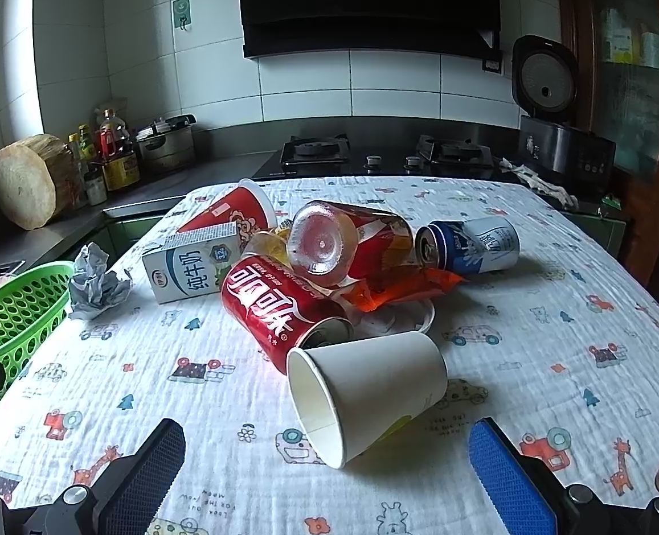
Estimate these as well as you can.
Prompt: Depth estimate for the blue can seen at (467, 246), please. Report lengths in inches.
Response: 13.3 in.

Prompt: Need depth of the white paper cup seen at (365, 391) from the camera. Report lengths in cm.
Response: 17.3 cm.

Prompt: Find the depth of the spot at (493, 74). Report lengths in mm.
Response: 1093 mm.

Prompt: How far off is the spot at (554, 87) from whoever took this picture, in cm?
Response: 91.8 cm.

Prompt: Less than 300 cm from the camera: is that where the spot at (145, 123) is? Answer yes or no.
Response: Yes.

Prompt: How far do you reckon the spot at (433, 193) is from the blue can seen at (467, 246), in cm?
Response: 35.2 cm.

